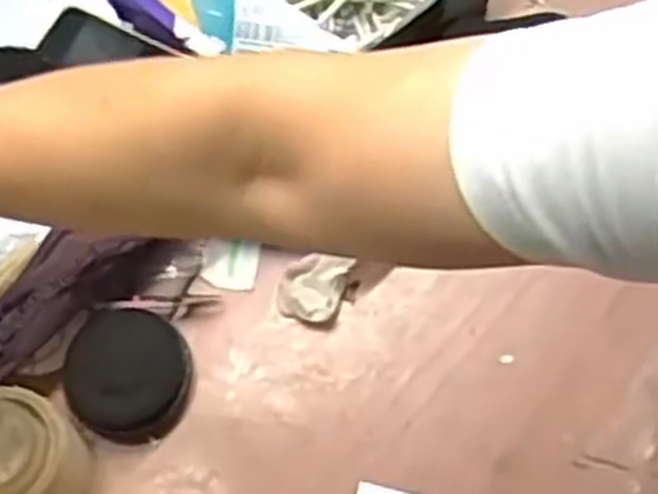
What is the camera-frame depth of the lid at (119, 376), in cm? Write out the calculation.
Opposite edges: (127, 307), (127, 445)
Physical size across the line of sight: about 10.3 cm
Size in the image = 445 - 307 = 138 px
Focal length: about 950 px
Depth = focal length * physical size / size in the image = 950 * 10.3 / 138 = 70.9 cm
